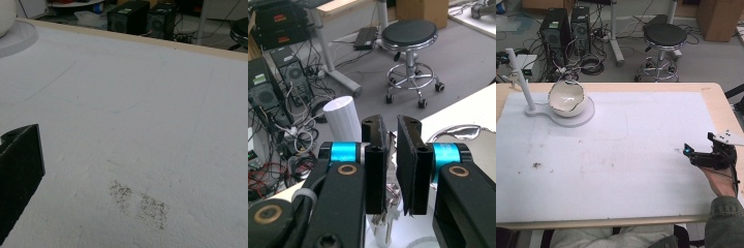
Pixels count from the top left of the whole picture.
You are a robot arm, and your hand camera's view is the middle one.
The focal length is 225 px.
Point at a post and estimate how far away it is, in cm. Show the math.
Position in the image: (342, 121)
Endpoints: (329, 125), (358, 117)
Apparent size = sqrt((358 - 329)**2 + (125 - 117)**2) = 30 px
Real size ~ 2.0 cm
Depth = focal length * real size / apparent size = 225 * 2.0 / 30 = 15.0 cm
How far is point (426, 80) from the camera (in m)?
1.628
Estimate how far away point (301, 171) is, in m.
1.250
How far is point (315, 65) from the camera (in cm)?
203.4
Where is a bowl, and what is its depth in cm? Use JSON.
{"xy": [484, 155], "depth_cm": 32.8}
